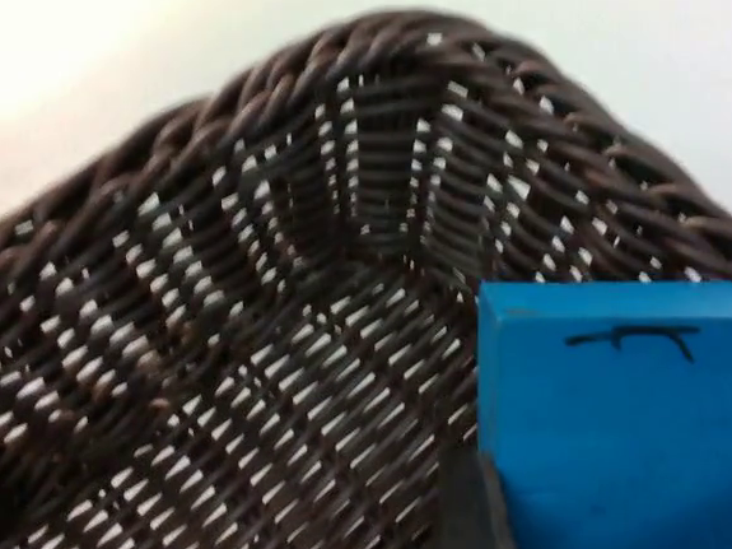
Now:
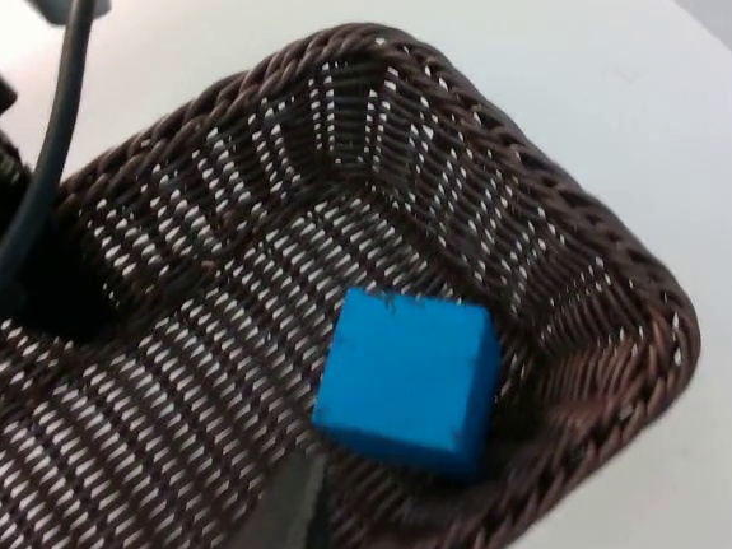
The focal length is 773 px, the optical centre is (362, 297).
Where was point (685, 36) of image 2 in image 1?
out of view
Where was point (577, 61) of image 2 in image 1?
[677, 63]
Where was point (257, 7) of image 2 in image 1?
[260, 6]
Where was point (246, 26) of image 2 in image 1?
[245, 30]
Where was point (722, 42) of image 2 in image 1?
out of view
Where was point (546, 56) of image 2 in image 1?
[636, 57]
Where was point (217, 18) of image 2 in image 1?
[208, 22]
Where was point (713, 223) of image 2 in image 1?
out of view
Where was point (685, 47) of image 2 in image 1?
out of view
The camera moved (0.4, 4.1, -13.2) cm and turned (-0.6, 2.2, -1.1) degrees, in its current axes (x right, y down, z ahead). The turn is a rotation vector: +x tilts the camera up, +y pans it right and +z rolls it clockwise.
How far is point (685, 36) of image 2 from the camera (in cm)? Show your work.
Match in image 1: out of view, so can't triangulate
Estimated depth ≈ 59.3 cm
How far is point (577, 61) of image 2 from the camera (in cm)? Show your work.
Match in image 1: (677, 63)
Lens distortion: small
Without the rotation = (677, 63) rotated by (0.6, -2.2, 1.1) degrees = (648, 63)
Shift in x = 648 - 577 = 71 px
Pixels from centre = 648 - 362 = 286 px
Depth = (focal length · move right - pixels from centre · move ahead) / shift = (773 · 0.4 - 286 · (-13.2)) / 71 = (309.2 - (-3775.2)) / 71 = 4084.4 / 71 = 57.5 cm
